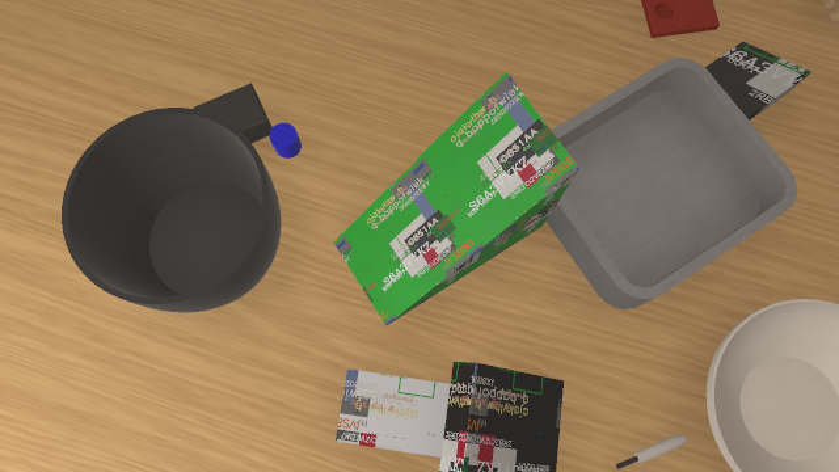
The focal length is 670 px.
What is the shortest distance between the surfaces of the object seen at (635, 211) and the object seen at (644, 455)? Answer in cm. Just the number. 10
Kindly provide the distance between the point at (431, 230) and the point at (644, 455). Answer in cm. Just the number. 24
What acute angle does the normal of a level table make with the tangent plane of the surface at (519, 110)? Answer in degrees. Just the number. 49
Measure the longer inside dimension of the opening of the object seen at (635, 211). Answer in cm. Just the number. 15
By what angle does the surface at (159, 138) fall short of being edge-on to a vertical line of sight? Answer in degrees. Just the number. 3
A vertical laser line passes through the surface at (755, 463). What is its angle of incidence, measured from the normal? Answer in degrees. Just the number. 31
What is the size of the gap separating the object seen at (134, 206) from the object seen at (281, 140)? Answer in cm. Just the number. 3
